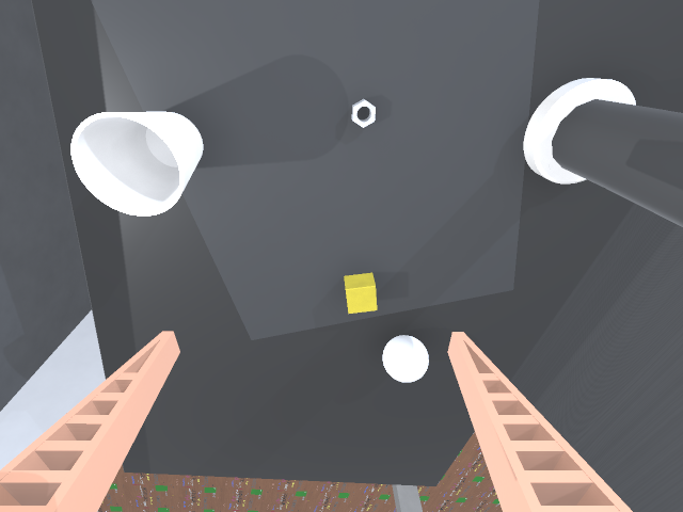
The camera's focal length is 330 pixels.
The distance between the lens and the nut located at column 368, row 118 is 290 mm.
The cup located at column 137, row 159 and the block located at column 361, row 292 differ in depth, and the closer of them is the cup.
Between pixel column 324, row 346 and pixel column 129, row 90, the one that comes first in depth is pixel column 129, row 90.
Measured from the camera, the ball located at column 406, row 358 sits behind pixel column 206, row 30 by 134 mm.
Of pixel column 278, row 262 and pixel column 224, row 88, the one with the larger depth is pixel column 278, row 262.
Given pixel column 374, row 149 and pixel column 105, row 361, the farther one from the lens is pixel column 105, row 361.
